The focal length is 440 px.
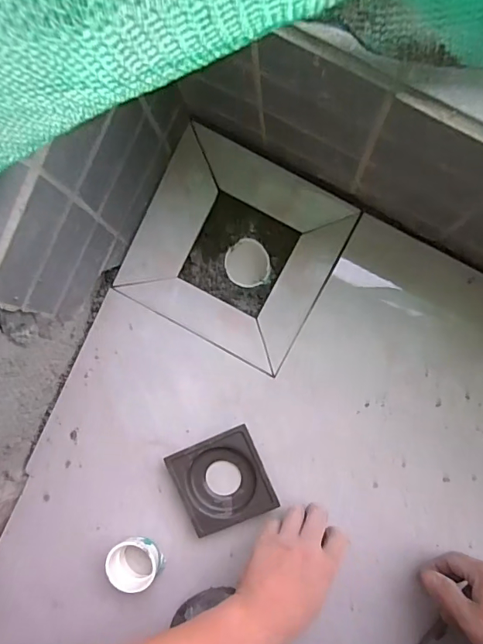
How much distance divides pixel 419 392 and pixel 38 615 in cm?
52.7

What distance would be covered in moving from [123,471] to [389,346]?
329mm

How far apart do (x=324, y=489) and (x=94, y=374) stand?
292 millimetres

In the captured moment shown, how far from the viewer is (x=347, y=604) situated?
45.3 cm

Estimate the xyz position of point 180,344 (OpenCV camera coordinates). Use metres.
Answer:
(-0.069, 0.029, 0.502)

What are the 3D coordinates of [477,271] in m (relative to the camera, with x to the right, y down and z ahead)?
(0.242, -0.046, 0.484)

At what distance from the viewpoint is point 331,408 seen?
0.480 metres

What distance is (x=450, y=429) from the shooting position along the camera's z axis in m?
0.465

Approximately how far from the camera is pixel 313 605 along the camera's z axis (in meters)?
0.357

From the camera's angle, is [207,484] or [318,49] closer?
[318,49]

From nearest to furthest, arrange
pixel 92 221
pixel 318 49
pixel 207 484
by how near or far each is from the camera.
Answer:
1. pixel 318 49
2. pixel 92 221
3. pixel 207 484

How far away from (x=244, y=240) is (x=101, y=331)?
19.1cm

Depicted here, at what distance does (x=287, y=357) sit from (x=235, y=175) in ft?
0.654

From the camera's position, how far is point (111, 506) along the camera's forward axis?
0.484 meters

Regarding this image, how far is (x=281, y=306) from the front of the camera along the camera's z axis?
498 mm

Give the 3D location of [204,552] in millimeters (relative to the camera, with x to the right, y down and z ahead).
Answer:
(-43, 269, 470)

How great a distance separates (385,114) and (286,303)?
0.657 ft

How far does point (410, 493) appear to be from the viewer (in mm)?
462

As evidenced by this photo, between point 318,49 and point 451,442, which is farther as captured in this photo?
point 451,442

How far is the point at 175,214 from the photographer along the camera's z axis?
20.23 inches

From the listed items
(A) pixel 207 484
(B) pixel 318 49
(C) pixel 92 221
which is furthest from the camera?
(A) pixel 207 484

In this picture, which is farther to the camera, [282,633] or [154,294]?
[154,294]

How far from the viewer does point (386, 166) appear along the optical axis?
16.16 inches
